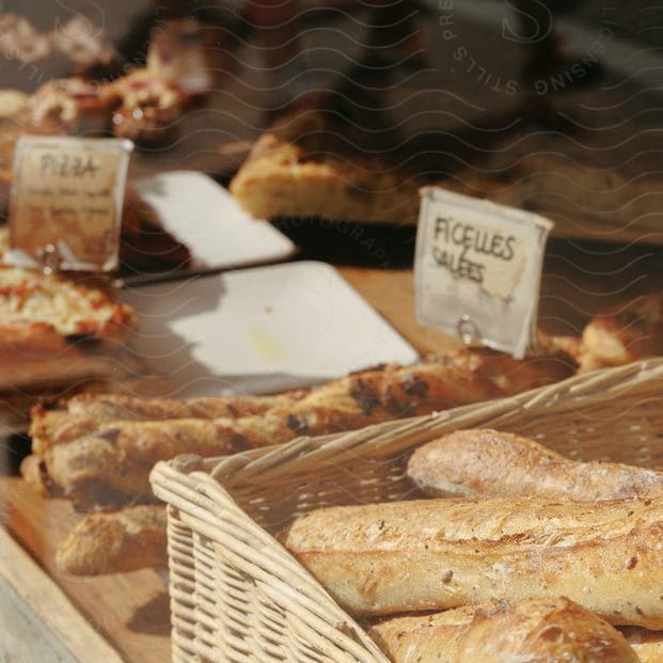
The distance between the camera and the price label sign at (478,269) comes out to 5.8 ft.
A gripper closing on the price label sign at (478,269) needs an opening of about 0.3 ft.
Of the white cutting board at (259,331) and the crusty baguette at (603,555), the more distant from the viewpoint is the white cutting board.
The direct distance between the price label sign at (478,269) and the crusty baguette at (603,555) works out to 1.7 ft.
